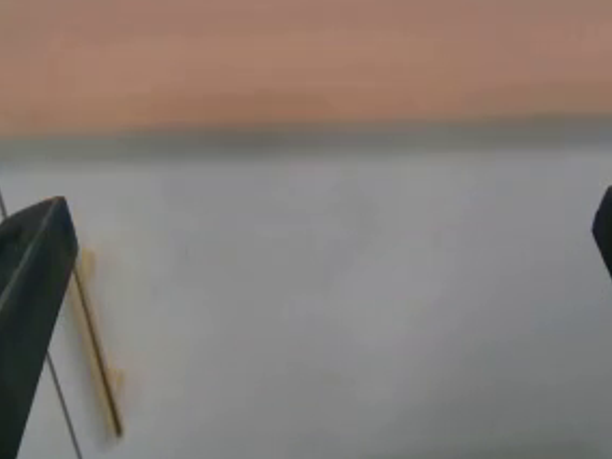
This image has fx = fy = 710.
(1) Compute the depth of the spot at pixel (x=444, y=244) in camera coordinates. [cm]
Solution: 38.5 cm
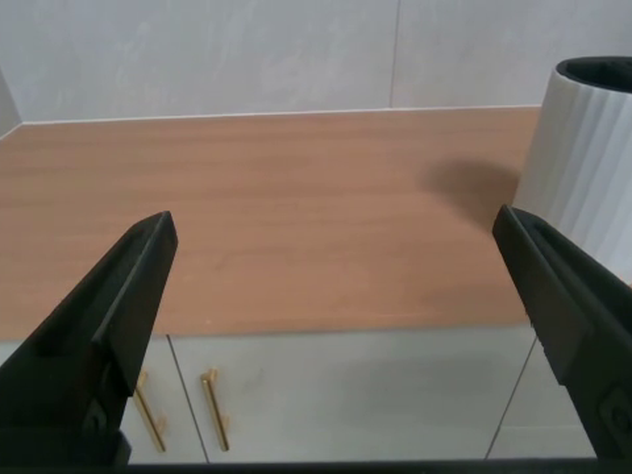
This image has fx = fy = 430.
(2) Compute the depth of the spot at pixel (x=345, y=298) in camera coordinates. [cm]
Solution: 43.5 cm
